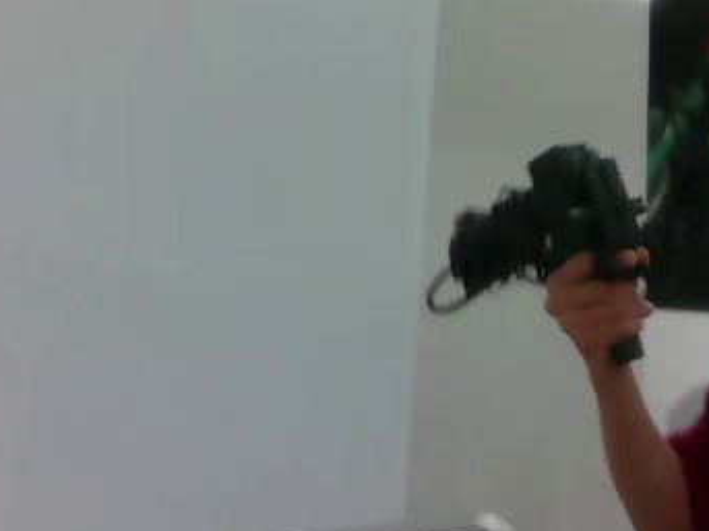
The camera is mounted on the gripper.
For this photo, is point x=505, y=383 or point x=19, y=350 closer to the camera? point x=19, y=350
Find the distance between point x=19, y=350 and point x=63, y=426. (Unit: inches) The distance is about 2.4 inches.
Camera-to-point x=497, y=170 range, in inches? 76.1 inches or so.
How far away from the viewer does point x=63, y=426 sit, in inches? About 33.2 inches.
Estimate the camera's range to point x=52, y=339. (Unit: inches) That's 33.8 inches.
